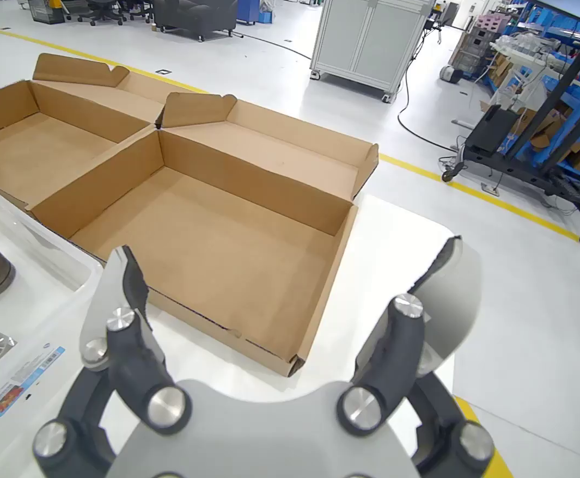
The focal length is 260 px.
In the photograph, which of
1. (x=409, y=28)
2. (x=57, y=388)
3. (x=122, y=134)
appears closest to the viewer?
(x=57, y=388)

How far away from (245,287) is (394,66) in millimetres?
2477

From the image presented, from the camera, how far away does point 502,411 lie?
83.3cm

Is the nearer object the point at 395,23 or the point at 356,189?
the point at 356,189

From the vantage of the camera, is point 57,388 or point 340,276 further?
point 340,276

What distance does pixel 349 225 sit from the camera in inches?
12.79

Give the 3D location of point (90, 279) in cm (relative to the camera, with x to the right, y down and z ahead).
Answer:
(-15.8, 3.2, 19.5)

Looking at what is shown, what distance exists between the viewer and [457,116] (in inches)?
93.77

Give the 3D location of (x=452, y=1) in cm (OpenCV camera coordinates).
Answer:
(301.1, -435.8, 437.6)

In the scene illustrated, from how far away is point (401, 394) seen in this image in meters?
0.068

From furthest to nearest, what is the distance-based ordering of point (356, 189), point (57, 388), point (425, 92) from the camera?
point (425, 92)
point (356, 189)
point (57, 388)

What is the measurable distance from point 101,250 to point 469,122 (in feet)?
9.810

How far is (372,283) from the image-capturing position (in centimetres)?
36.0

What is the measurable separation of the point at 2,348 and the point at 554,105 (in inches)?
88.40

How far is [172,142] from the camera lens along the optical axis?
1.290 ft

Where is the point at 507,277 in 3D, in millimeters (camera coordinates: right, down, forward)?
(1002, 180, 1209)

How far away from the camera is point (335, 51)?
216.8cm

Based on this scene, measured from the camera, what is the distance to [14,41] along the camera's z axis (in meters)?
2.253

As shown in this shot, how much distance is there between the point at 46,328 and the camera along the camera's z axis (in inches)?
6.70

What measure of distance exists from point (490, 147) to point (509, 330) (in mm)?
1139

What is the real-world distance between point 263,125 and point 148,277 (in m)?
0.398

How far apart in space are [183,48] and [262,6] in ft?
6.158

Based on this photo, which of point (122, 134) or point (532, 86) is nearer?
point (122, 134)
